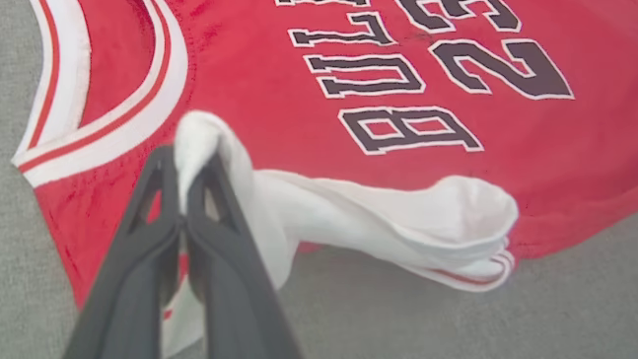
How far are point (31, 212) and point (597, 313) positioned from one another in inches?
10.42

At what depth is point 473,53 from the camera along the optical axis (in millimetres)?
313

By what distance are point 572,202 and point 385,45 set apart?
126 mm

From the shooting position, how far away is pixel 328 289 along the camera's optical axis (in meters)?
0.217

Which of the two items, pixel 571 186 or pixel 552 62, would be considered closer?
pixel 571 186

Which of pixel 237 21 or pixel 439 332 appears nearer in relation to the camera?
pixel 439 332

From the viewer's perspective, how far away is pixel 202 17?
0.258 metres

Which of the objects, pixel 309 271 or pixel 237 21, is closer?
pixel 309 271

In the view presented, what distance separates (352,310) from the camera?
0.218 m

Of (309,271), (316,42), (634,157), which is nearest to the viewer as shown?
(309,271)

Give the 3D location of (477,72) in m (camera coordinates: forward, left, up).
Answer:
(0.305, -0.091, 0.064)

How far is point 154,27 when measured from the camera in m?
0.241

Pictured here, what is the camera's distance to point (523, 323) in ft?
0.818

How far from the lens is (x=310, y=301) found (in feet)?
0.694

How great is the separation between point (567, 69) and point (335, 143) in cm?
17.5

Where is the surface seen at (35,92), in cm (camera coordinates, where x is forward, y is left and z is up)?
(20.2, 13.1, 4.0)

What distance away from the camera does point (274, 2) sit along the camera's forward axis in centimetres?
28.2

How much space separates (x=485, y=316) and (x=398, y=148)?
0.084m

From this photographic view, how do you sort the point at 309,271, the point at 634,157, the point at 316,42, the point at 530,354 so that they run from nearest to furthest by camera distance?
the point at 309,271
the point at 530,354
the point at 316,42
the point at 634,157

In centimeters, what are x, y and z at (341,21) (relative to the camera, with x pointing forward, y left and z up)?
(29.1, -1.4, 9.5)

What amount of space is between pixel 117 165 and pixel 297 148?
8.5cm

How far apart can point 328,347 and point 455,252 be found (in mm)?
64

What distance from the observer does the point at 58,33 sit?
0.221 metres
